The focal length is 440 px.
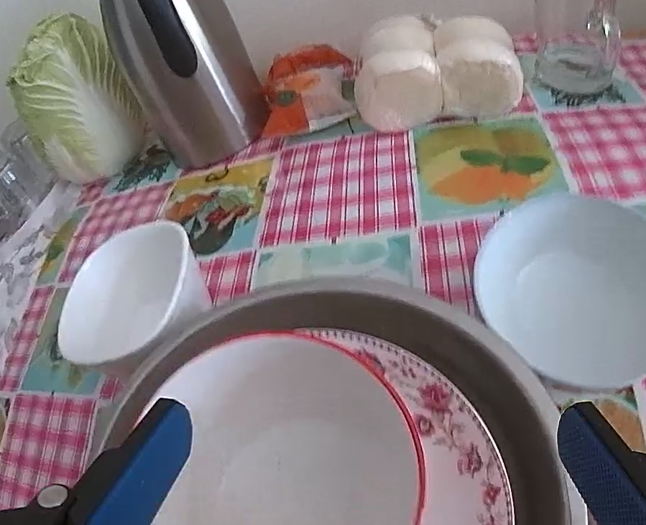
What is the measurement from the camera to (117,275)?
321 millimetres

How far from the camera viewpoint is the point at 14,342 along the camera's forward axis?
0.38 m

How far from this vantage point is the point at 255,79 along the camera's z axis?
0.44 m

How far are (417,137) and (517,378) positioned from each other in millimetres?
258

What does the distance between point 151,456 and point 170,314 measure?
165mm

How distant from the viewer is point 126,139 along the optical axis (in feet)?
1.58

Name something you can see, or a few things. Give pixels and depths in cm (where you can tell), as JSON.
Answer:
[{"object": "red-rimmed white bowl", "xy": [291, 500]}, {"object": "steel basin", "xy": [537, 412], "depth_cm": 15.4}, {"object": "squarish white bowl", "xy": [126, 294], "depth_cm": 33.1}, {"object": "orange packet", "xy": [309, 89], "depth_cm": 40.1}, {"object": "glass mug", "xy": [573, 26]}, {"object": "pale blue bowl", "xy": [581, 291], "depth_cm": 21.3}]

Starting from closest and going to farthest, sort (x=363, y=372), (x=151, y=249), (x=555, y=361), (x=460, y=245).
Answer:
(x=363, y=372) → (x=555, y=361) → (x=460, y=245) → (x=151, y=249)

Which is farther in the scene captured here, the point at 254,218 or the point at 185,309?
the point at 254,218

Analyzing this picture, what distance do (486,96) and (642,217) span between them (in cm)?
19.3

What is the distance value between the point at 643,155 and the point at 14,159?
718 millimetres

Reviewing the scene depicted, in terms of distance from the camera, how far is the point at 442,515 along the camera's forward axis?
160 millimetres

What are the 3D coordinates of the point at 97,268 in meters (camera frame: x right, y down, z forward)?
(-0.174, 0.004, 0.310)

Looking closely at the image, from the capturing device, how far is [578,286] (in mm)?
214

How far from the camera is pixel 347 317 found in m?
0.22

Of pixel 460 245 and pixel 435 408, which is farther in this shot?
pixel 460 245

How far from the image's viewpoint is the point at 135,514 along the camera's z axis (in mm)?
76

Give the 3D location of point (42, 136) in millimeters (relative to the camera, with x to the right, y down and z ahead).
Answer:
(-330, -145, 425)
